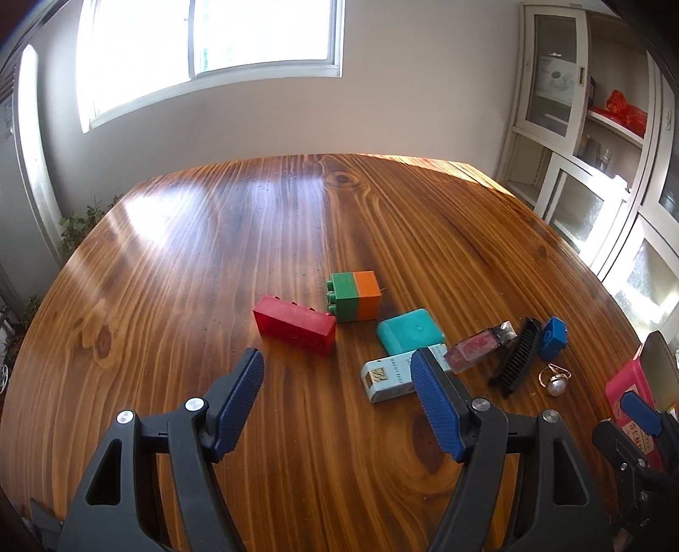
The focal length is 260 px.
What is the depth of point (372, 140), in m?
1.07
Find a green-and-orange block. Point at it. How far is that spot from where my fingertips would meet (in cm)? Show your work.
Where the fingertips would meet: pixel (334, 351), depth: about 13.1 cm
Green-and-orange block: pixel (354, 294), depth: about 21.2 cm
Forward = object depth - fingertip depth = 21.2 - 13.1 = 8.1 cm
Right of the fingertips: about 1.6 cm
Down from the fingertips: about -2.6 cm
Straight-line distance = sqrt(forward^2 + right^2 + down^2) = sqrt(8.1^2 + 1.6^2 + (-2.6)^2) = 8.7 cm
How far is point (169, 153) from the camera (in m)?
0.92
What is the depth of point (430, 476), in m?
0.13
